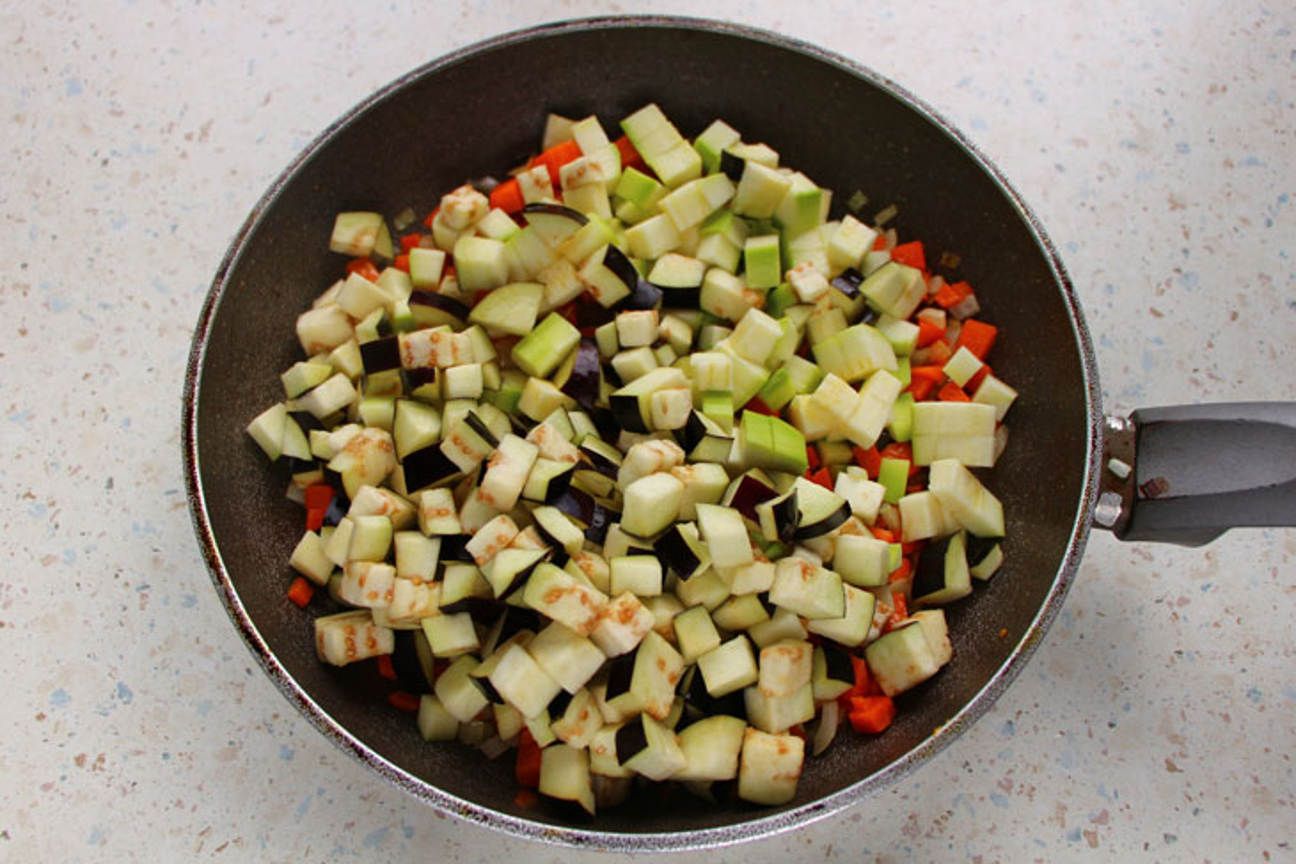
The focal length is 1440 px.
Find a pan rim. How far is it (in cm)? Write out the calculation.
Pixel: (636, 838)
Endpoints: (189, 469), (1098, 469)
Span in the image = 1098 - 189 = 909 px
True span: about 27.5 cm
Distance = focal length * true span / span in the image = 1440 * 27.5 / 909 = 43.6 cm
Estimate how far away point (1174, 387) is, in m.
0.545
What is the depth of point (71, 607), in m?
0.517
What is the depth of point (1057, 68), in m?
0.584
